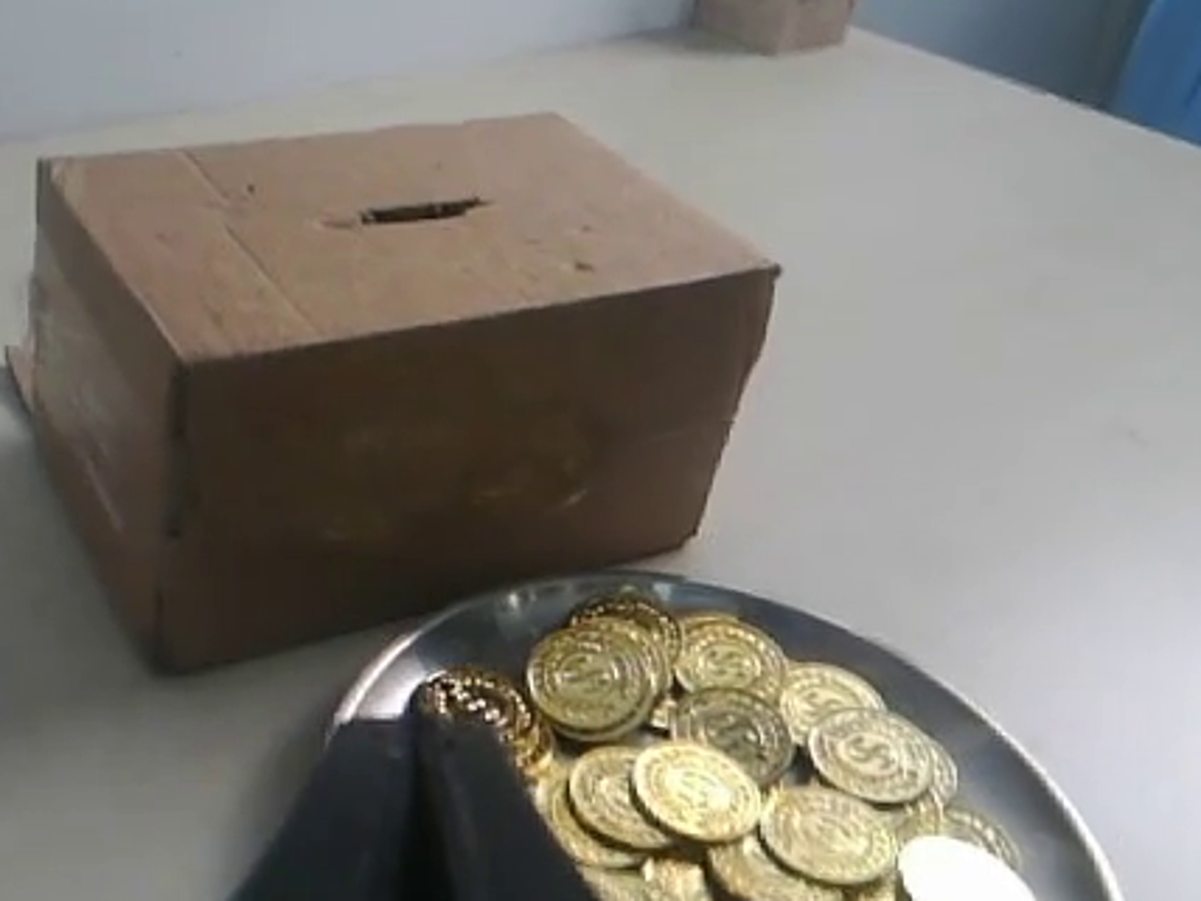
Hey, how wide's the gold coin seen at <694, 792>, in mm? Reply in plain English. -> It's about 35 millimeters across.
What distance is there between the box seen at <357, 377> and the gold coin seen at <694, 792>, in mm? Reply in plain English. -> approx 143 millimeters
